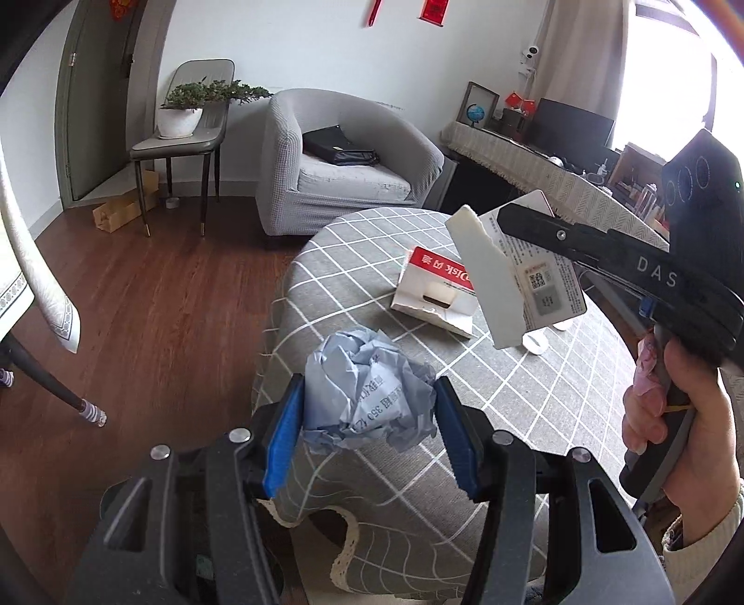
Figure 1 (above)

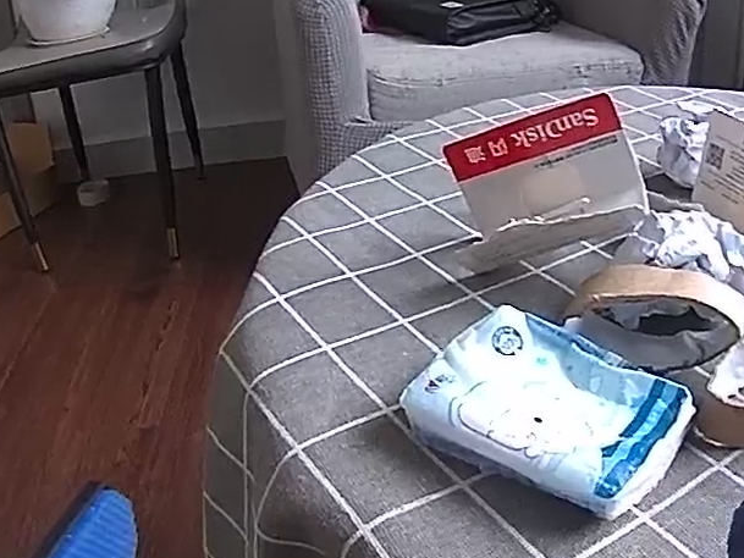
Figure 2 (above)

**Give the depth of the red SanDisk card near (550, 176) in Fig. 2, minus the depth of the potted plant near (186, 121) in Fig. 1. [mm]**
-522

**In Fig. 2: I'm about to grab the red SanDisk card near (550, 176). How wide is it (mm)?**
74

